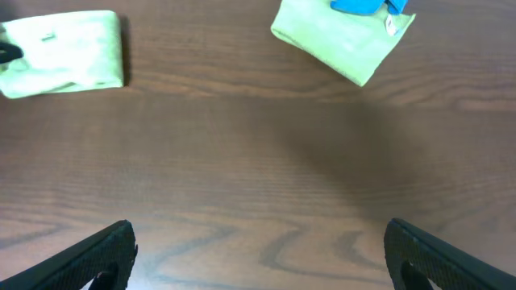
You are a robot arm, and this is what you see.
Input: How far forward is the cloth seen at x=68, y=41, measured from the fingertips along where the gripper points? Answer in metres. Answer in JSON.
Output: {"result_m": 0.304}
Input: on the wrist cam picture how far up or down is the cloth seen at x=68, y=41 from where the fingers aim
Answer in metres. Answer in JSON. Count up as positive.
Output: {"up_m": 0.052}
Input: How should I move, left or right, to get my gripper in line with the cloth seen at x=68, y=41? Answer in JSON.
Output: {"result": "left"}
